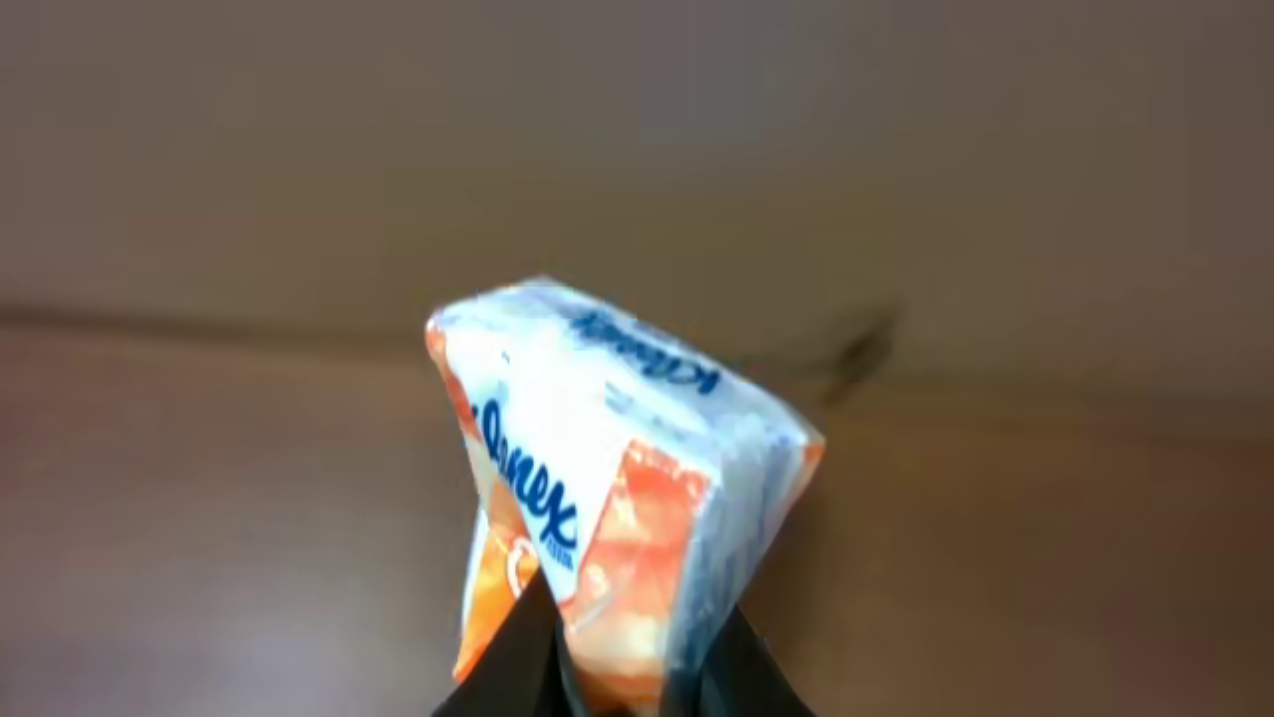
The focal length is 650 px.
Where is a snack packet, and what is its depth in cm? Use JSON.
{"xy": [647, 461], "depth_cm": 6.9}
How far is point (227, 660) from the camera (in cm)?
27.7
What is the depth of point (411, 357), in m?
0.380
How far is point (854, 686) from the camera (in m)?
0.248
